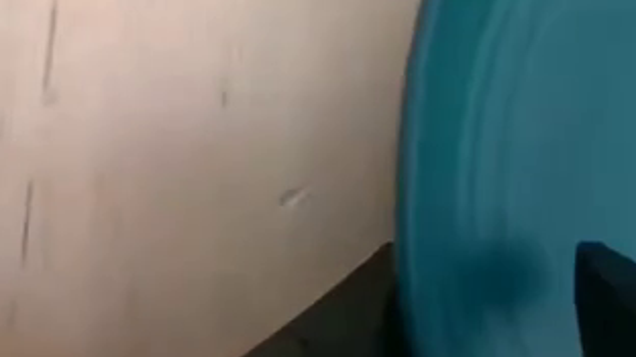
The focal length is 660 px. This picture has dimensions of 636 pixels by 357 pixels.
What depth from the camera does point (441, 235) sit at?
0.099 m

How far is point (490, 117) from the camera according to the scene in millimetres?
105

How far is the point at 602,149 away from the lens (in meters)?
0.110

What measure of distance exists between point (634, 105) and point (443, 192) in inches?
1.67

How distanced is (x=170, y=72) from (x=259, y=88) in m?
0.014

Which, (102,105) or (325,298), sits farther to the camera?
(102,105)

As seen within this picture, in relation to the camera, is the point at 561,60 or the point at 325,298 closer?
the point at 325,298

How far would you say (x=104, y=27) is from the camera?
109 mm

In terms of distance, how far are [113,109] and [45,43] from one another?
0.044 feet

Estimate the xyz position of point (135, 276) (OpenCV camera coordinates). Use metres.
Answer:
(-0.027, 0.015, 0.109)

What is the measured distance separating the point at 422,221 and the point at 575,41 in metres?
0.044

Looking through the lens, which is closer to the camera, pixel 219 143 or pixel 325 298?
pixel 325 298

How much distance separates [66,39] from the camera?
0.108 m

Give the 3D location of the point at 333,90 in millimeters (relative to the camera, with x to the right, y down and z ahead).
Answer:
(3, -15, 114)

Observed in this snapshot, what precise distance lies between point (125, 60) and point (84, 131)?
1.3cm

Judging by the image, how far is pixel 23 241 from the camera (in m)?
0.106

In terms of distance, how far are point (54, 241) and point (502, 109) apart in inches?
2.83

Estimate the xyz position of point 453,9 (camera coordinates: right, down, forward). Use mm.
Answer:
(21, -26, 98)

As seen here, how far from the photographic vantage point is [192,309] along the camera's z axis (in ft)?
0.361

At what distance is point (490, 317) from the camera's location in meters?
0.104

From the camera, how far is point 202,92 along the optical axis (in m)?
0.111
